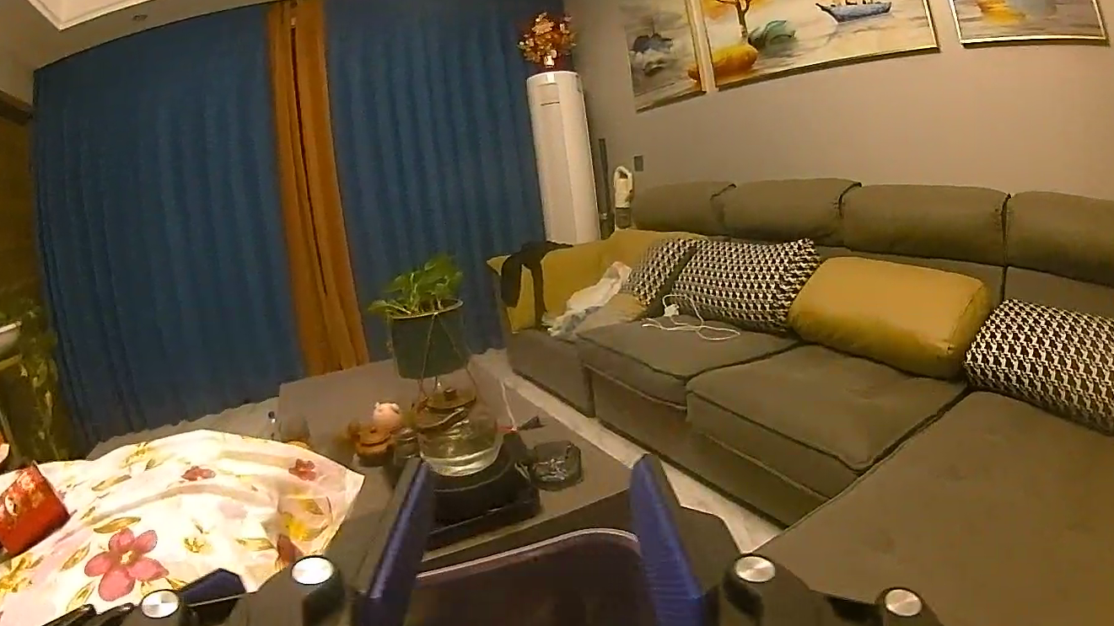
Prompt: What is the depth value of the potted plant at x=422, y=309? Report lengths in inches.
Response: Approximately 48.1 in.

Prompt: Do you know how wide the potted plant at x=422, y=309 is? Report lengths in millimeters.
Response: Just about 189 mm.

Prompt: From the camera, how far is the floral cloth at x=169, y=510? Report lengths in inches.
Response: About 12.8 in.

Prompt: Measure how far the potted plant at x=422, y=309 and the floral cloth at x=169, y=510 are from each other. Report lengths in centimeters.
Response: I get 92.2 cm.

